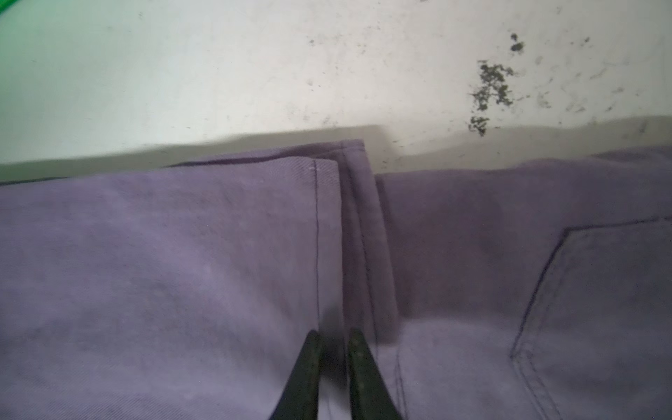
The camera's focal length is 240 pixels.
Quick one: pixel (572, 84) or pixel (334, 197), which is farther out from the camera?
The farther one is pixel (572, 84).
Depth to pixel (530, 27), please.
It's roughly 15.5cm from the lens.
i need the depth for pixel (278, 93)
It's about 16.7cm away.
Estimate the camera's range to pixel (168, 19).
Around 18.0cm.
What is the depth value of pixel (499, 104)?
Its depth is about 15.3cm.
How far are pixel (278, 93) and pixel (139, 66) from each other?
Estimated: 11.2cm.
